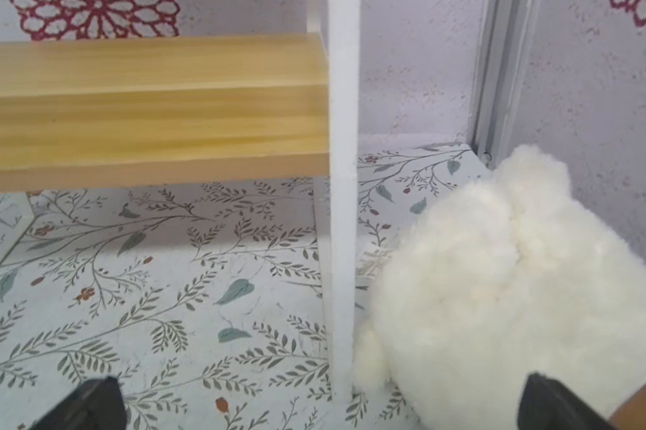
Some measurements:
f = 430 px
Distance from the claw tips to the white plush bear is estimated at 0.15 m.
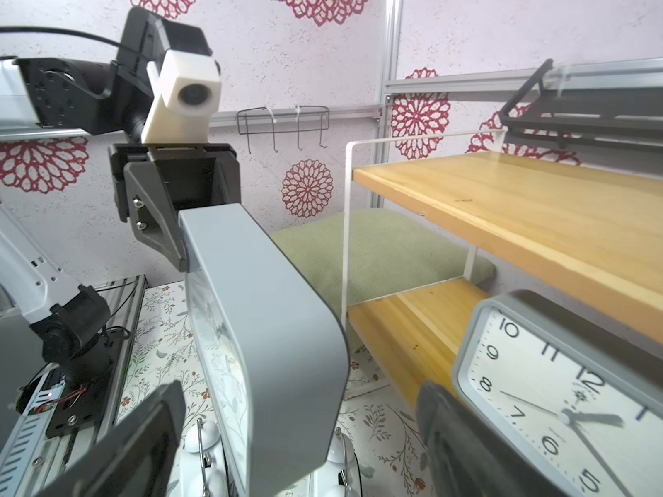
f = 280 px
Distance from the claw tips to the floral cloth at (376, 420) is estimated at 0.38 m.
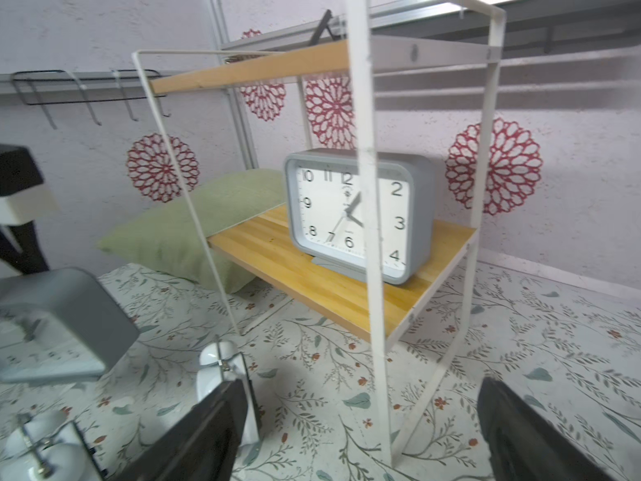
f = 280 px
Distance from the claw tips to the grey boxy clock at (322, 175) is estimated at 0.21 m.
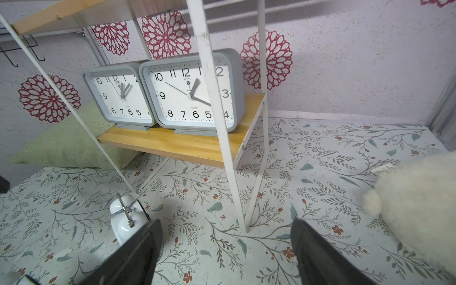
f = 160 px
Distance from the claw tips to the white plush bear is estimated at 0.27 m.
